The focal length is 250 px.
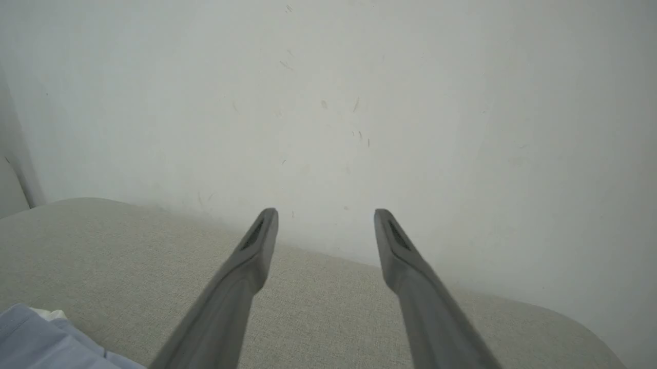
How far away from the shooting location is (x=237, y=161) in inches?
23.41

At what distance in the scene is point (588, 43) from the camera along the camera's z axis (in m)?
0.350

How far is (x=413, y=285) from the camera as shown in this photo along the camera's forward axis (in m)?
0.073

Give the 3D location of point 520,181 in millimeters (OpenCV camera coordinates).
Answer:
(339, -4, 437)

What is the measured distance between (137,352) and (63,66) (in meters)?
0.824

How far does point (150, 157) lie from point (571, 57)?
0.907 metres

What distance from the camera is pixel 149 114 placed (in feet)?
2.039

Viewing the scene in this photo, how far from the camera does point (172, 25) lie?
1.717 ft

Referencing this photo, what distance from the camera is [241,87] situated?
525mm

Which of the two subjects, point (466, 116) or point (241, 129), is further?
point (241, 129)

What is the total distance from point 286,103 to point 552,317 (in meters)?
0.589

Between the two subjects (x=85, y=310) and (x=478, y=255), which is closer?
(x=85, y=310)

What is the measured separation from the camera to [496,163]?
17.27 inches

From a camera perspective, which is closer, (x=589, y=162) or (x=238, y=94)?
(x=589, y=162)

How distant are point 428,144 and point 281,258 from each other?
0.328m

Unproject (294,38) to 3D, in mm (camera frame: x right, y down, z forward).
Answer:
(-60, -267, 464)

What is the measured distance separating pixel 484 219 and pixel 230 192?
564mm

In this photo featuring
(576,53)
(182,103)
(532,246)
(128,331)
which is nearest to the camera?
(128,331)

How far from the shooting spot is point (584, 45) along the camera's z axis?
0.352 metres

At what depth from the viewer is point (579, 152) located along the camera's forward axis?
397 mm

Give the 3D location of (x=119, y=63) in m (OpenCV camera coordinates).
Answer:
(-0.502, -0.291, 0.594)

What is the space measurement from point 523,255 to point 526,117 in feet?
0.866

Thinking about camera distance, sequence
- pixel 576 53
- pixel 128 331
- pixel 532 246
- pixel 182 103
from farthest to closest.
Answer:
pixel 182 103, pixel 532 246, pixel 576 53, pixel 128 331
